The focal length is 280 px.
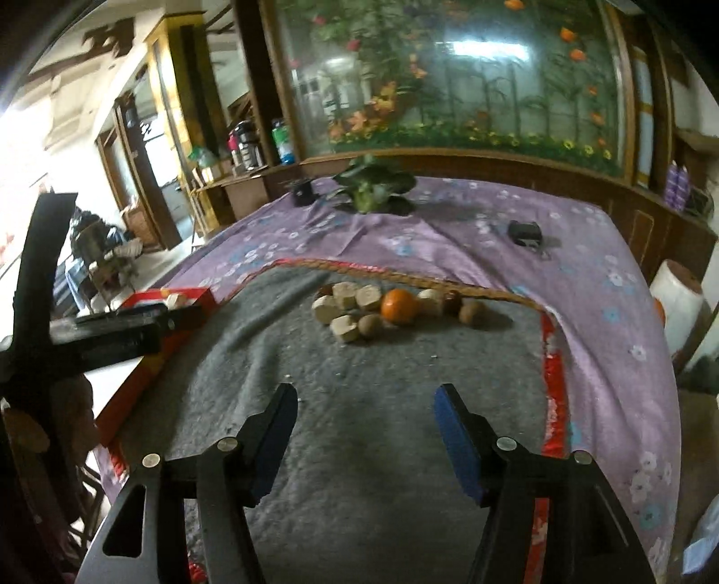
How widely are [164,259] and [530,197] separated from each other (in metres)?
3.792

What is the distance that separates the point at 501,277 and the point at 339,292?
195 millimetres

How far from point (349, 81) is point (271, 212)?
1067mm

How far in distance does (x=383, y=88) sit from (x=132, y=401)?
1503 mm

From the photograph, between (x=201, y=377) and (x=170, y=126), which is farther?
(x=170, y=126)

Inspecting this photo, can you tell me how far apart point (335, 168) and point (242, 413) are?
4.910 feet

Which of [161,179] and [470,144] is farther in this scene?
[161,179]

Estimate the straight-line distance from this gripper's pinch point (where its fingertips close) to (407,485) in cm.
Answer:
8.3

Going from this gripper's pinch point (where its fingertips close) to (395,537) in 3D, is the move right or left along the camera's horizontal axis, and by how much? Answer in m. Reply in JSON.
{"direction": "right", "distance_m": 0.019}

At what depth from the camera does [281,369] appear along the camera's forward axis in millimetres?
250

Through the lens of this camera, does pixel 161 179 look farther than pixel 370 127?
Yes

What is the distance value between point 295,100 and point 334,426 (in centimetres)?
174.6

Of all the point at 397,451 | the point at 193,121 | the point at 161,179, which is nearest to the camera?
the point at 397,451

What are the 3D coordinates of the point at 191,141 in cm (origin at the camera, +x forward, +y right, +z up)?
(153.6, -134.6, 140.1)

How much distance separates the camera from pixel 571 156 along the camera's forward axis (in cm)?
83.2

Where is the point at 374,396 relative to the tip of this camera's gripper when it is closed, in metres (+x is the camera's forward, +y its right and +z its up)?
(0.086, 0.008, -0.025)

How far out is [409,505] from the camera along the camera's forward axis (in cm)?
14.7

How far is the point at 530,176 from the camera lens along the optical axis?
0.972 meters

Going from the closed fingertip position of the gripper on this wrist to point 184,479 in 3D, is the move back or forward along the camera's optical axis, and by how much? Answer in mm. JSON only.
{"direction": "back", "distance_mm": 70}

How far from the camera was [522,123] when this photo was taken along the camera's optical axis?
88.0cm

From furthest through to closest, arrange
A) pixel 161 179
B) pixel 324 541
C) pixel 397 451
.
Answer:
1. pixel 161 179
2. pixel 397 451
3. pixel 324 541

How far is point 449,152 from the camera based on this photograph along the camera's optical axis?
42.38 inches

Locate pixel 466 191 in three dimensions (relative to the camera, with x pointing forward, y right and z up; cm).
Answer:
(54.5, 23.4, 28.8)

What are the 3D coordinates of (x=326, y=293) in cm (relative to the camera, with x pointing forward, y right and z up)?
(30.7, -4.0, 2.9)

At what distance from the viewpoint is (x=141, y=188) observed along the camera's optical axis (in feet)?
8.121

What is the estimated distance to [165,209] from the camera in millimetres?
2886

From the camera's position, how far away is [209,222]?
2.011m
